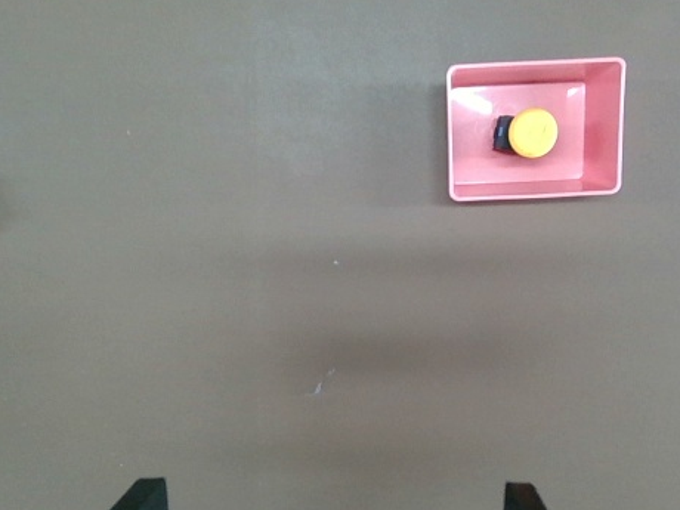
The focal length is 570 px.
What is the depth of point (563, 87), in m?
0.52
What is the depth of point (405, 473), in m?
0.62
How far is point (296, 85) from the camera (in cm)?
52.6
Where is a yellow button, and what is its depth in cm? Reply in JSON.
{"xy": [534, 130], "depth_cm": 45.7}
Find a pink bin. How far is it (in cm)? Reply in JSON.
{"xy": [580, 90], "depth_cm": 52.4}
